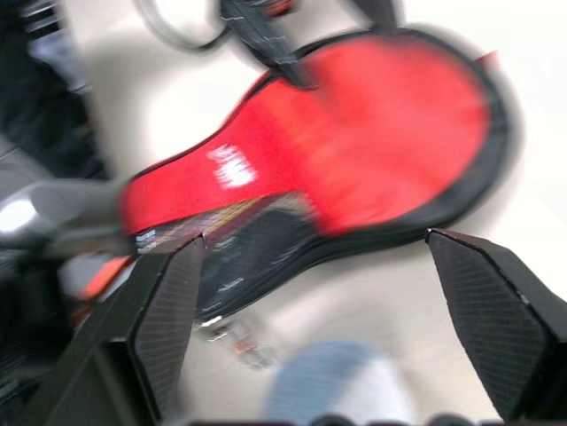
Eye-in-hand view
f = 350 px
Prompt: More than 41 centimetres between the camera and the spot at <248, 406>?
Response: no

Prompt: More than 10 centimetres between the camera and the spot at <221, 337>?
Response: yes

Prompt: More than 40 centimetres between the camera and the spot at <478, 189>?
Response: no

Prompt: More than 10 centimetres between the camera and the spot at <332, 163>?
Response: yes

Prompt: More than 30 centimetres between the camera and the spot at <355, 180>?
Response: no

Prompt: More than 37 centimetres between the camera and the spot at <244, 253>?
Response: no

